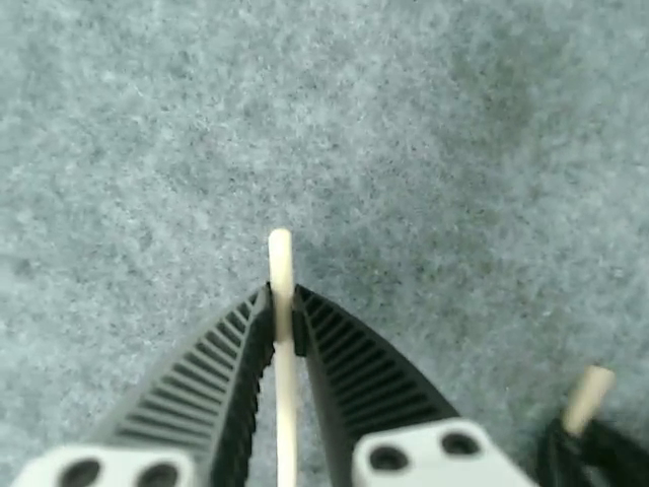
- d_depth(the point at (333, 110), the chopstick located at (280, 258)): 5 cm.
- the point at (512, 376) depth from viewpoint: 19 cm.
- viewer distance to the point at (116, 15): 17 cm.
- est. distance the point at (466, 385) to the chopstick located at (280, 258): 10 cm.
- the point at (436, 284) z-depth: 18 cm.
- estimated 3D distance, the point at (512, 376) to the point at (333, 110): 13 cm.
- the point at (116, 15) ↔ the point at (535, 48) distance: 15 cm.
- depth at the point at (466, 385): 18 cm.
